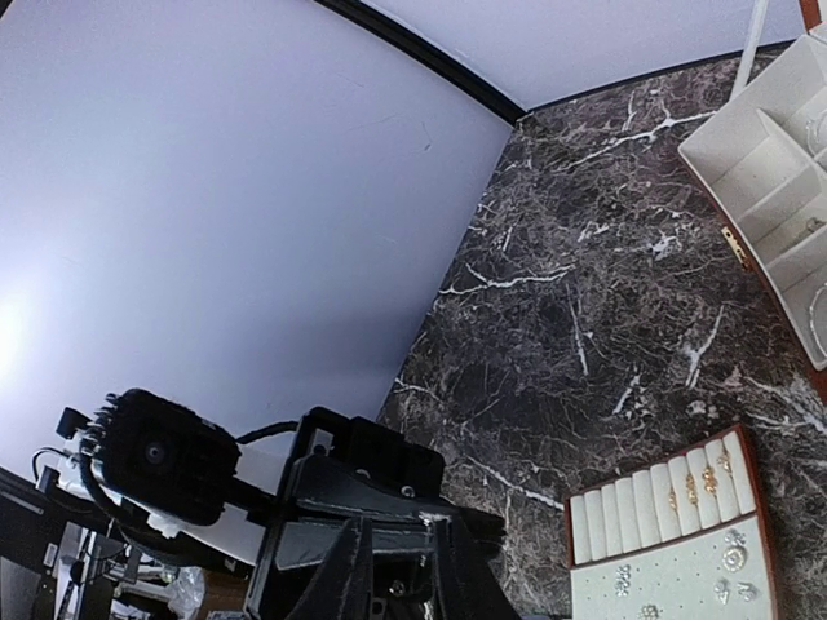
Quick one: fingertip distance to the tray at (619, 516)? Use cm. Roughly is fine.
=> approx. 26 centimetres
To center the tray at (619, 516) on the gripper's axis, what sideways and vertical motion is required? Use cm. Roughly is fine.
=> right 16 centimetres / down 16 centimetres
